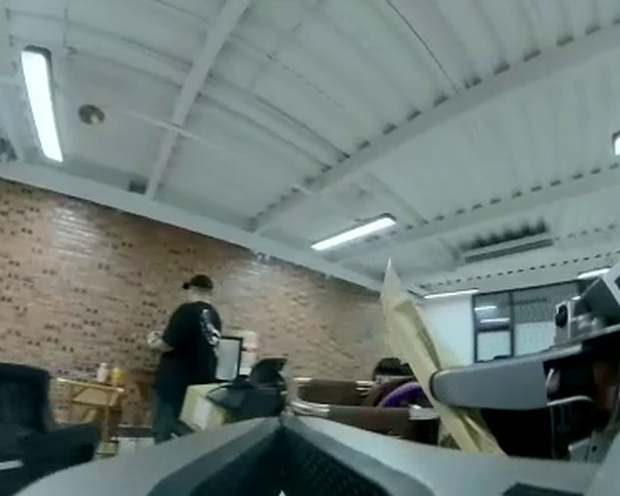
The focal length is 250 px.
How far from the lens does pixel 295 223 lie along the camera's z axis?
429.9 centimetres

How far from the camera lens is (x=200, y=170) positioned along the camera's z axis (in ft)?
10.133

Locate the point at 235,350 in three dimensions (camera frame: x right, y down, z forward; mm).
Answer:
(-815, 1115, 2501)

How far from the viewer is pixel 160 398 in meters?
1.534

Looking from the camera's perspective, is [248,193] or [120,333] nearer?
[120,333]

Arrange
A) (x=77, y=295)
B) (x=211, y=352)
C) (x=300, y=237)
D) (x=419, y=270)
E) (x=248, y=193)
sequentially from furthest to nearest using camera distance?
1. (x=419, y=270)
2. (x=300, y=237)
3. (x=248, y=193)
4. (x=77, y=295)
5. (x=211, y=352)

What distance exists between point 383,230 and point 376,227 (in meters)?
1.301

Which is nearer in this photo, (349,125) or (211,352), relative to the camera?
(211,352)

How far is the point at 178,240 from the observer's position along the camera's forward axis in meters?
3.343

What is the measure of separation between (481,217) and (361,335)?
360.0 centimetres

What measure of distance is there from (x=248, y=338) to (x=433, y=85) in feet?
11.657

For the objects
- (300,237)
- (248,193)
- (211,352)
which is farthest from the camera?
(300,237)

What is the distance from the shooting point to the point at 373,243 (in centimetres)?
486.3

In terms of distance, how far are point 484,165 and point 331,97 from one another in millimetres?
1975

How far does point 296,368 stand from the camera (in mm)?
4129

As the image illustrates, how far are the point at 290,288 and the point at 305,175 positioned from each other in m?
2.137

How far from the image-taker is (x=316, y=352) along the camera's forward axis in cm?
455.2

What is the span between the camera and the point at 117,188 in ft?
9.599

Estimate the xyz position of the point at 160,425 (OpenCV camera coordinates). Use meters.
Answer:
(-1.166, 1.369, 1.446)

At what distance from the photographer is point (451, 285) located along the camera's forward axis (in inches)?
236.39

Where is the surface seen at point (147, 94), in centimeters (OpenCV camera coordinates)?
(-148.3, -152.6, 195.8)

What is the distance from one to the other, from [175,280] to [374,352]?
493.8 centimetres
